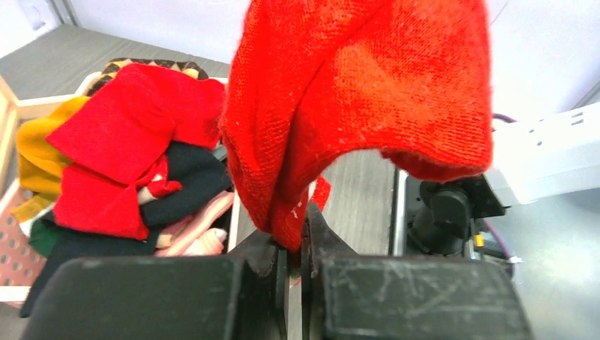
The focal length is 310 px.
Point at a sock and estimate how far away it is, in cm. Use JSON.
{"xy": [371, 81], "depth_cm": 6.0}
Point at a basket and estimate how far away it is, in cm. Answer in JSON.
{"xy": [21, 261], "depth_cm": 28.2}
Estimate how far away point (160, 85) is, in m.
0.30
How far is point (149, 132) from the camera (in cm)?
28.8
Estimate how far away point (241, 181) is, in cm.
7.5
